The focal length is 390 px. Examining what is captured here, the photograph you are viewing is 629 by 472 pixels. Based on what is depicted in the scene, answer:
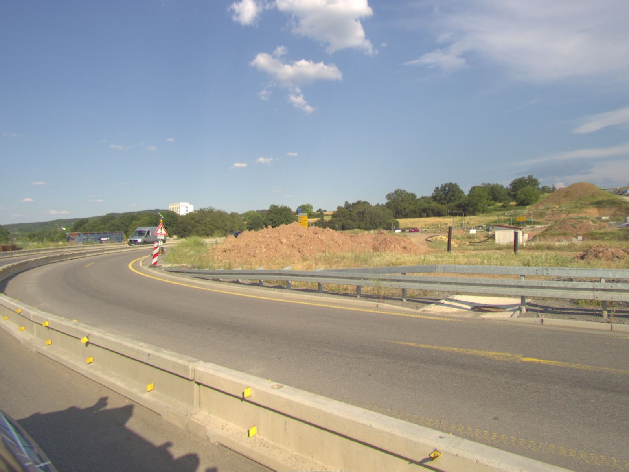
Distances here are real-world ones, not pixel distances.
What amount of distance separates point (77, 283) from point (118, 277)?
239 cm

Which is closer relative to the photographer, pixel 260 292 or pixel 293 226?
pixel 260 292

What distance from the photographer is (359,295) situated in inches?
434

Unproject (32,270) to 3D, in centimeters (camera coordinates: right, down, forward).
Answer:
(-1584, 186, 2242)

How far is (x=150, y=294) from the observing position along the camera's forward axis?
11.9m

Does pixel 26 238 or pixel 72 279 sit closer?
pixel 72 279

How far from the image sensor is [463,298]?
982cm

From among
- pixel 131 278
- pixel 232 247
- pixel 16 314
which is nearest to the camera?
pixel 16 314

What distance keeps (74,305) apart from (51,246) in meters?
35.6

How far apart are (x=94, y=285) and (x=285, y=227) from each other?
2925 centimetres

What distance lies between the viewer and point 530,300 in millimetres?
9099

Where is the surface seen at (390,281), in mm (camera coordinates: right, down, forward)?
(1816, 1036, 9267)

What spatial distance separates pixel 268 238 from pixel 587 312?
32973mm

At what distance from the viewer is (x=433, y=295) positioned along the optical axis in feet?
37.0

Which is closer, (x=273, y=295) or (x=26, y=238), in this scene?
(x=273, y=295)

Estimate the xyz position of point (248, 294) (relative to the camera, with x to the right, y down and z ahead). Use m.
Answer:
(-1.95, 1.68, 11.70)

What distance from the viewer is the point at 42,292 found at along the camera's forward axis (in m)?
12.5

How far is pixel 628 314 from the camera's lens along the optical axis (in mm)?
7275

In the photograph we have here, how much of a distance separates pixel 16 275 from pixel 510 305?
832 inches

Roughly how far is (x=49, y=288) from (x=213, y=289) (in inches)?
227

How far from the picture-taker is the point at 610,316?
7.01m

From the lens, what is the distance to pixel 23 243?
3677 cm

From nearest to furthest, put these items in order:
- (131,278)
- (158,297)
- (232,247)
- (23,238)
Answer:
(158,297) < (131,278) < (232,247) < (23,238)
